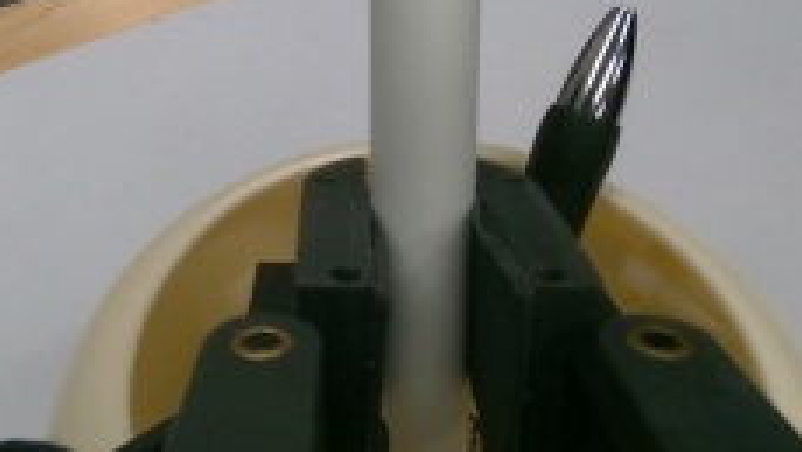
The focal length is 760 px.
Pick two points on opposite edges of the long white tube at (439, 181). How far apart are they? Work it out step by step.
Physical size ≈ 1.2 cm
Edges: (374, 181), (476, 182)
Size in the image = √((476 - 374)² + (182 - 181)²) = 102 px
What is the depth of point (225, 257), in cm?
11.6
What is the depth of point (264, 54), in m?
0.327
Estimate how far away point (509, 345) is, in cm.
7.9
